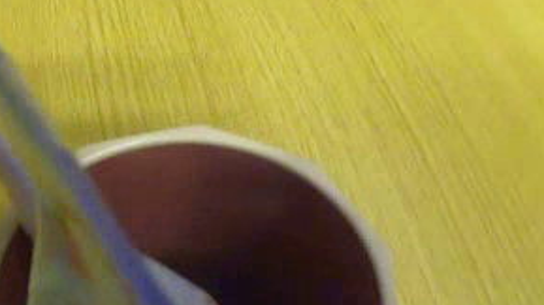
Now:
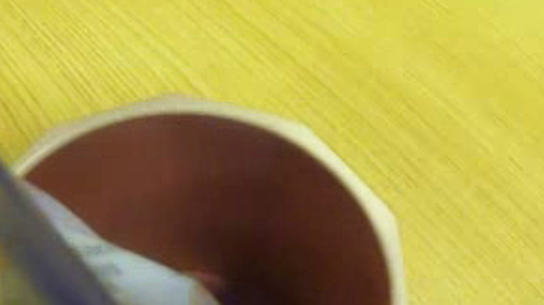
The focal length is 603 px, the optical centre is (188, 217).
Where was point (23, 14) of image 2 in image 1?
out of view
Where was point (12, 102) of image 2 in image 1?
out of view
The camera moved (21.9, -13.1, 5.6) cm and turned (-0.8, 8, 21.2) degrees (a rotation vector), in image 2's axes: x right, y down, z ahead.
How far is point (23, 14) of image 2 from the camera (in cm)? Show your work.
In image 1: out of view, so can't triangulate
Estimated depth ≈ 26.8 cm
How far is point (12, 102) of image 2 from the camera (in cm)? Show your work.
In image 1: out of view, so can't triangulate
Estimated depth ≈ 24.4 cm
